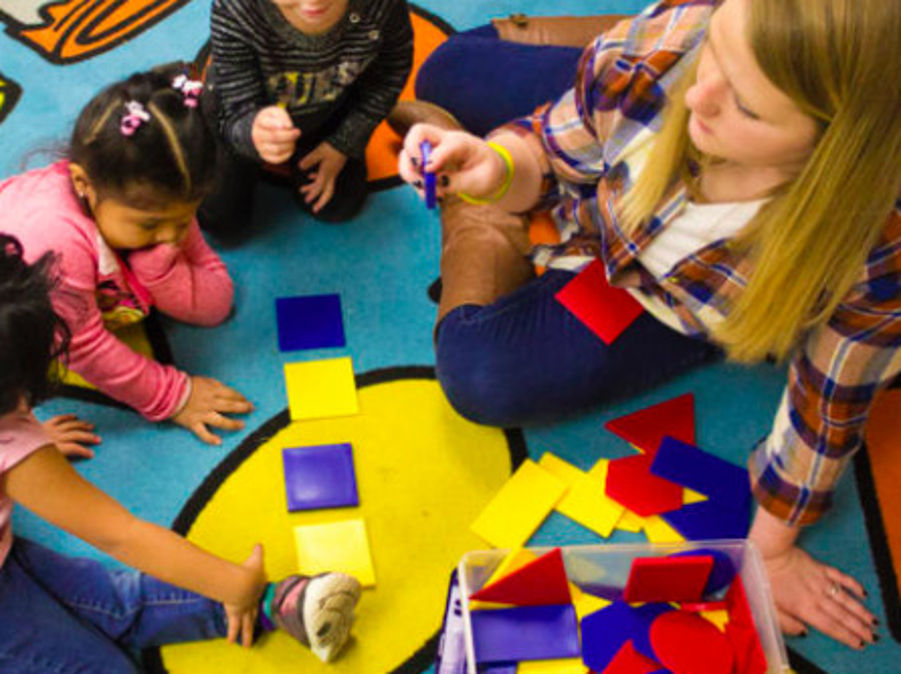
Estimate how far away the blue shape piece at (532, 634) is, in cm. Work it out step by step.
Opposite edges: (472, 638), (578, 629)
True span ~ 11.5 cm
Apparent span = sqrt((578 - 472)**2 + (638 - 629)**2) = 106 px
Focal length ~ 1020 px
Distance from the camera = focal length * true span / apparent span = 1020 * 11.5 / 106 = 110.7 cm
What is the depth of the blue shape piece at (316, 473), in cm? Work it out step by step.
Opposite edges: (284, 481), (356, 474)
True span ~ 9.0 cm
Apparent span = sqrt((356 - 284)**2 + (481 - 474)**2) = 72 px
Distance from the camera = focal length * true span / apparent span = 1020 * 9.0 / 72 = 127.5 cm
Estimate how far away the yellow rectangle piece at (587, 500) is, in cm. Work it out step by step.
Opposite edges: (543, 455), (609, 536)
True span ~ 12.8 cm
Apparent span = sqrt((609 - 543)**2 + (536 - 455)**2) = 104 px
Distance from the camera = focal length * true span / apparent span = 1020 * 12.8 / 104 = 125.5 cm
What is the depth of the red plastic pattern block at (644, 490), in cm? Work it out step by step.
Opposite edges: (605, 488), (683, 488)
True span ~ 9.6 cm
Apparent span = 683 - 605 = 78 px
Distance from the camera = focal length * true span / apparent span = 1020 * 9.6 / 78 = 125.5 cm
